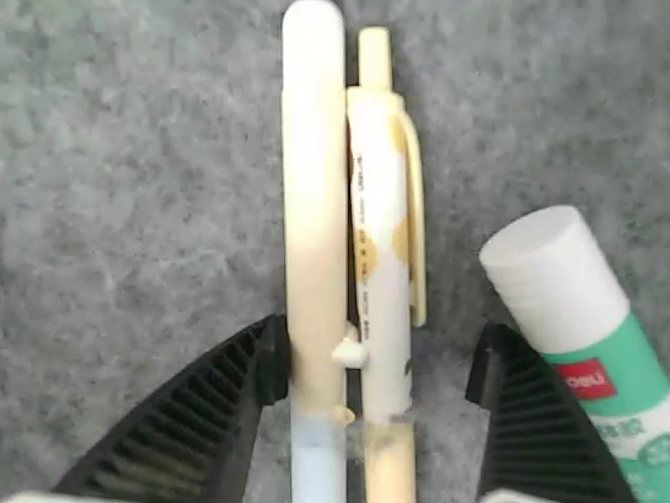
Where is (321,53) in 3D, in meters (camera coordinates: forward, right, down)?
(0.099, -0.002, -0.035)

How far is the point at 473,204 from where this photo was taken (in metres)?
0.11

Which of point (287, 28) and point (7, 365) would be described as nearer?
point (287, 28)

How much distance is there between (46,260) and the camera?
0.381ft

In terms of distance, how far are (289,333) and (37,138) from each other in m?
0.06

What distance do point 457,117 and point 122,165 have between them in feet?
0.22

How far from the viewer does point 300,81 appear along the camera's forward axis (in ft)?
0.33

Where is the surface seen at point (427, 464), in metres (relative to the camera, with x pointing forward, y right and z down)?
(0.125, 0.021, 0.048)

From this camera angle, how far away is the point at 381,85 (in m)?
0.10

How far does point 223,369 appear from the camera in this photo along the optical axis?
10.5 cm

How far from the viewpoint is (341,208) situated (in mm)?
106

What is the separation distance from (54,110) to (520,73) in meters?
0.09

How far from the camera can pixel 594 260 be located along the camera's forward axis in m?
0.10

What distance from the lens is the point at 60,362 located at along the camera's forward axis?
0.399 feet

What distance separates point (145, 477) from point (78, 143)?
0.07 metres

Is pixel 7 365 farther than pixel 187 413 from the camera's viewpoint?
Yes

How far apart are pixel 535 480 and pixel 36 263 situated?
10.3 centimetres

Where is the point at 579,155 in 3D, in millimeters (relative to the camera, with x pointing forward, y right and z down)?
(108, 47, -19)

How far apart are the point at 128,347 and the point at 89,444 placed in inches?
1.04

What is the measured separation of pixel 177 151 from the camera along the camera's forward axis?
110 millimetres
